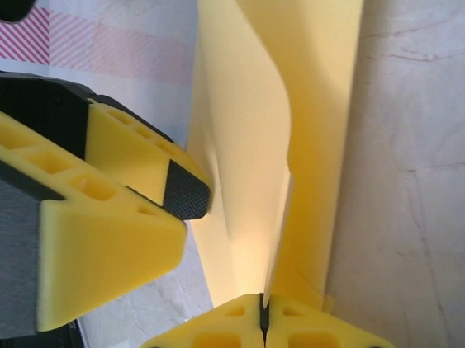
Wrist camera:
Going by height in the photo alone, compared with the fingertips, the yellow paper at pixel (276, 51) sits higher.
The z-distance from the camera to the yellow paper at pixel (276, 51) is 3.9 inches.
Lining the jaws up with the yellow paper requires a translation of 0.1 inches to the right and 2.6 inches up.
